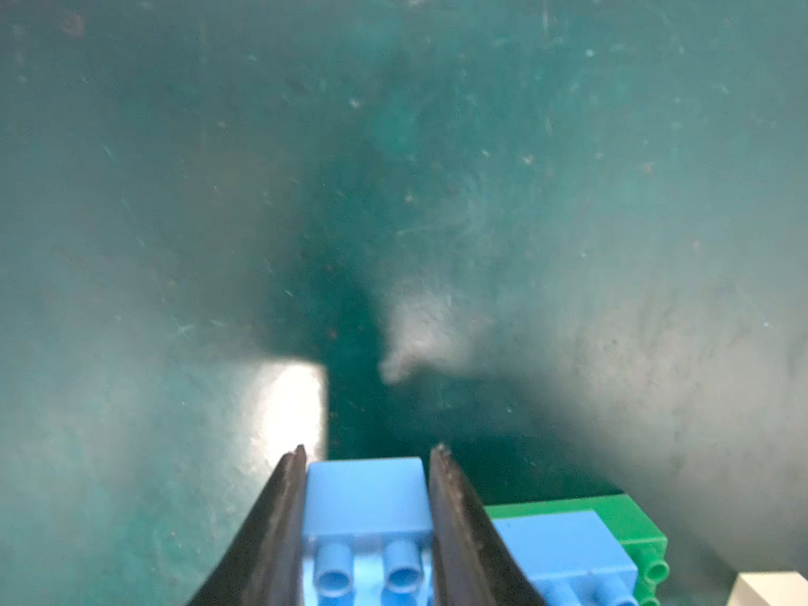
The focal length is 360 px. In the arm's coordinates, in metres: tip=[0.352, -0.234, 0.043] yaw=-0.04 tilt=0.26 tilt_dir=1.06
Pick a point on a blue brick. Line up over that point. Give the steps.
Blue brick: at (366, 531)
Where the gripper would land: (372, 480)
Error right in the image ≈ -0.003 m
Error up in the image ≈ 0.002 m
Image right, in the arm's axes = (cos(yaw), sin(yaw)) = (cos(-0.04), sin(-0.04)) = (0.999, -0.040)
Image up, in the arm's axes = (-sin(yaw), cos(yaw)) = (0.040, 0.999)
Move = error right * image right + error up * image up = -0.003 * (0.999, -0.040) + 0.002 * (0.040, 0.999) = (-0.003, 0.002) m
Goal = tip + move = (0.352, -0.234) + (-0.003, 0.002) = (0.349, -0.232) m
Length of the move = sqrt((-0.003)^2 + 0.002^2) = 0.004 m
Lined up before the move (within 0.02 m)? 0.004 < 0.02, so yes
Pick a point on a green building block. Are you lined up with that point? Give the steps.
Green building block: at (637, 533)
Where the gripper would land: (372, 480)
Error right in the image ≈ 0.096 m
Error up in the image ≈ -0.040 m
Image right, in the arm's axes = (cos(yaw), sin(yaw)) = (cos(-0.04), sin(-0.04)) = (0.999, -0.040)
Image up, in the arm's axes = (-sin(yaw), cos(yaw)) = (0.040, 0.999)
Move = error right * image right + error up * image up = 0.096 * (0.999, -0.040) + (-0.040) * (0.040, 0.999) = (0.094, -0.044) m
Goal = tip + move = (0.352, -0.234) + (0.094, -0.044) = (0.446, -0.278) m
Length of the move = sqrt(0.094^2 + (-0.044)^2) = 0.104 m
Lined up (within 0.02 m)? 0.104 >= 0.02, so no
